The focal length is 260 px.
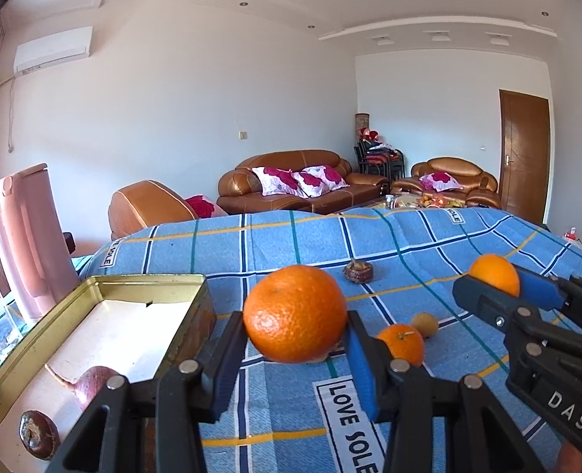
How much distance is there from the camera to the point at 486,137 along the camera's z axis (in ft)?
9.265

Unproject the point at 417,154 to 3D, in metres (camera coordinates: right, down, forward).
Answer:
(2.068, -1.377, 3.702)

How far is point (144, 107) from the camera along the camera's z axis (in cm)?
191.2

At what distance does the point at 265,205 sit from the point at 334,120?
98.06 inches

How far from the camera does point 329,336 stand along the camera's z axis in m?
0.097

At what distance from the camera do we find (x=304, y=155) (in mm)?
3188

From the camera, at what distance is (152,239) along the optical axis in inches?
14.64

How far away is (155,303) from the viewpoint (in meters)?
0.282

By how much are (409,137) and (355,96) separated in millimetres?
1272

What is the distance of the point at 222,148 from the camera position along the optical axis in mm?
2634

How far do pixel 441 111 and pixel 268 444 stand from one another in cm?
445.5

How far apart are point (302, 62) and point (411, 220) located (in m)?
3.700

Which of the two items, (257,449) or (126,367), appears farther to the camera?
(126,367)

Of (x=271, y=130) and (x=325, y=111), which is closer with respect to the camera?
(x=271, y=130)

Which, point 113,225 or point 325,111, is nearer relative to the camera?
point 113,225

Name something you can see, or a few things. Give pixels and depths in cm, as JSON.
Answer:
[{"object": "orange", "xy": [295, 314], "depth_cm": 9.6}]

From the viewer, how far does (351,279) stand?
1.057ft

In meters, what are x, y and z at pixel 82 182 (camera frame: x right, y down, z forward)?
(-1.843, -0.512, 1.667)
